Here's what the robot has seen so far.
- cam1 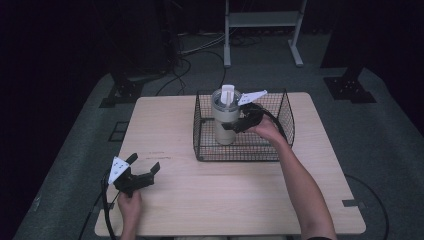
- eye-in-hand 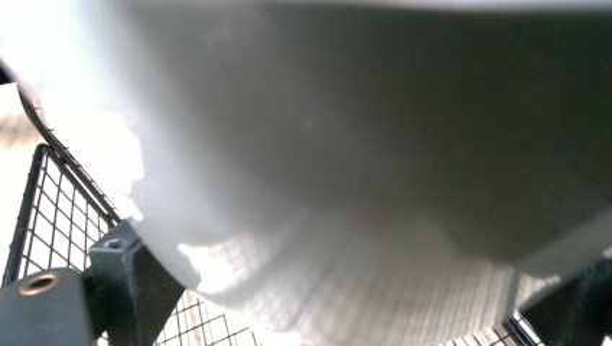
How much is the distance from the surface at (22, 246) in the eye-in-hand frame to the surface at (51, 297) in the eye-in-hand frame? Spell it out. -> Three inches
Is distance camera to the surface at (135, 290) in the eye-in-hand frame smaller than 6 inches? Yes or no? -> Yes
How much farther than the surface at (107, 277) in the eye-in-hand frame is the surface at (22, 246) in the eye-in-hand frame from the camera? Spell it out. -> Two inches
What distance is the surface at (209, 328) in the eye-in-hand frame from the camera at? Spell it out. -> Seven inches
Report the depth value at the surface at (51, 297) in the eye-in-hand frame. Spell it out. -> Two inches
